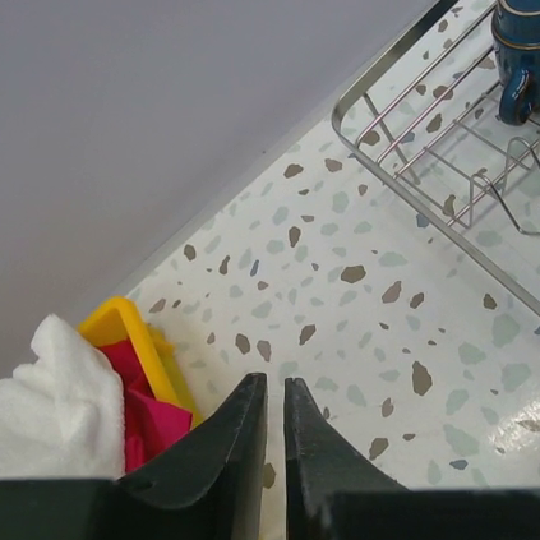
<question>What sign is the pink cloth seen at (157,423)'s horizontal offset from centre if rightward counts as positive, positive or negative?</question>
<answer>Negative</answer>
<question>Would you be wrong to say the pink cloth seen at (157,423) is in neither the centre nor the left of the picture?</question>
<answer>Yes</answer>
